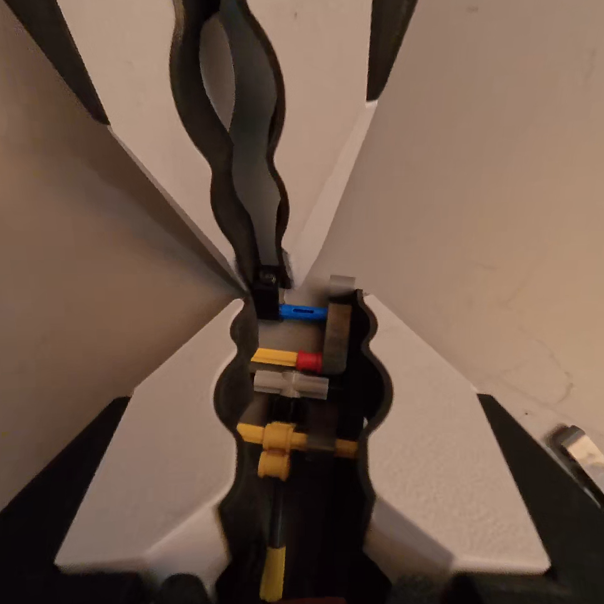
Query: Tell me how far it is between point (118, 63) and point (283, 599). Report lengths in mm. Leave out the unit.
Result: 154
Query: Need depth of point (44, 177) from the camera. Report lengths in mm. Leave out the unit.
Result: 175
Query: Quick one: point (573, 425) nearer the lens than point (288, 155)? Answer yes or no.
Result: no
